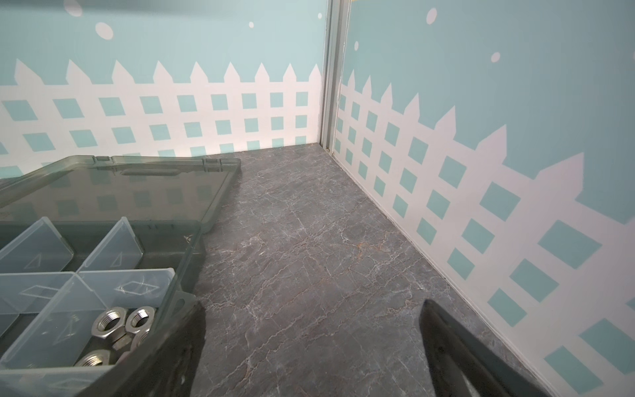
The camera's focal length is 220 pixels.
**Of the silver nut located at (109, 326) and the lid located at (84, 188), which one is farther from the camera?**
the lid

